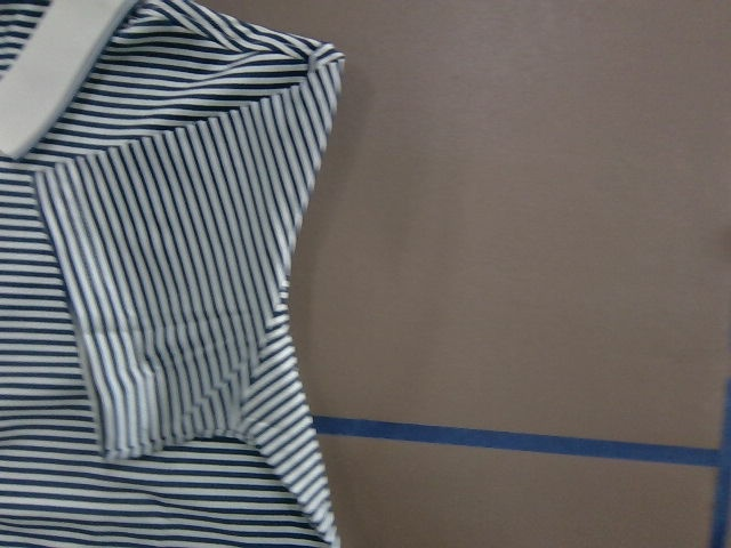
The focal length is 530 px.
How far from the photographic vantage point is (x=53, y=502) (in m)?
0.288

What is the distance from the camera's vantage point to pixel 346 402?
0.291 metres

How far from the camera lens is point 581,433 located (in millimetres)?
292

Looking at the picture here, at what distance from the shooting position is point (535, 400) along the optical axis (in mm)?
292

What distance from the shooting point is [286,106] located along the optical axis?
29.0 cm

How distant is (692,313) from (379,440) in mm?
188

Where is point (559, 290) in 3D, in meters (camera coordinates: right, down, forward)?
(0.107, 0.010, 0.294)

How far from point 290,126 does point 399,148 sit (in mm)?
61

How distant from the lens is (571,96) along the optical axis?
0.298 metres

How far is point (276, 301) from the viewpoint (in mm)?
280

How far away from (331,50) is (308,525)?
0.829 ft

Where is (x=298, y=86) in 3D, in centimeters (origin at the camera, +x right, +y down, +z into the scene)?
(-3.7, -10.2, 28.9)

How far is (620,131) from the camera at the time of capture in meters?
0.298

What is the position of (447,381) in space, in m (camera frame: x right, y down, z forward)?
(0.044, 0.061, 0.292)

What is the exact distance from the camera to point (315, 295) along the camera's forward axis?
293 millimetres

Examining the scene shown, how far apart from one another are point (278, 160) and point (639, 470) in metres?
0.262

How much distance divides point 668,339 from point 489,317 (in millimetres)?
101

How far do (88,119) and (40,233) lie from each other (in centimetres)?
6.9
